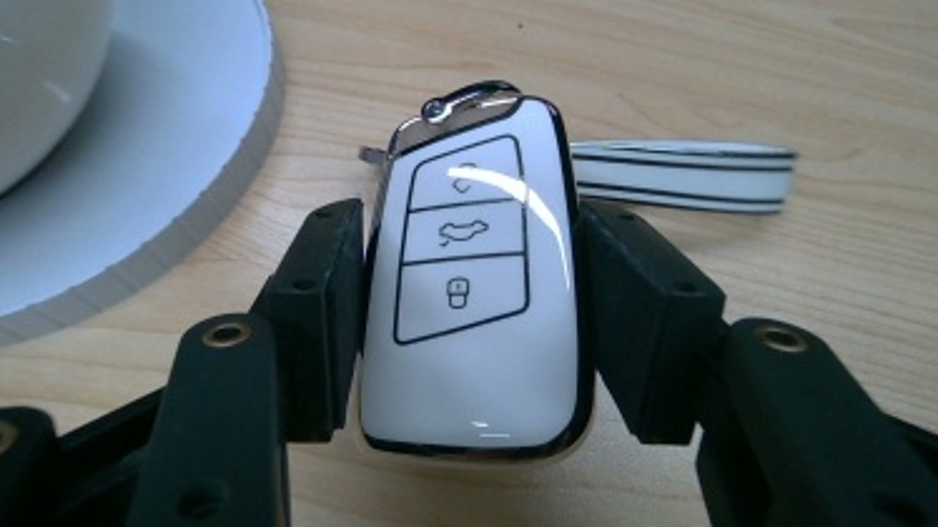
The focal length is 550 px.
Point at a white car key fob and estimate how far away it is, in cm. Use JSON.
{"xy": [475, 380], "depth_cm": 8.8}
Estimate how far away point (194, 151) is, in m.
0.158
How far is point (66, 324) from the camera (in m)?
0.146
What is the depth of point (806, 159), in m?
0.171
